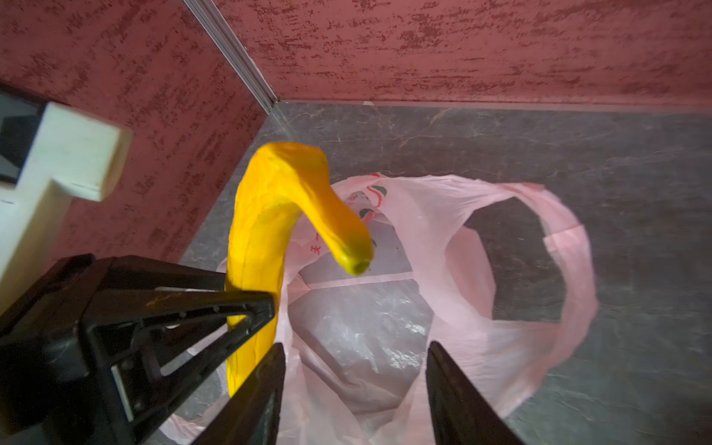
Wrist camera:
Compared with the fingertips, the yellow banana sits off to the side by 2.2 cm left.
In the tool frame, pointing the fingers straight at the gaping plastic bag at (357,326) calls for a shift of 1.1 cm right and 19.8 cm down.
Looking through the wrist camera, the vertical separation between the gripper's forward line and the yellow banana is 5.6 cm up.
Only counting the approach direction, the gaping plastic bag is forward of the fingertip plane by 18.5 cm.
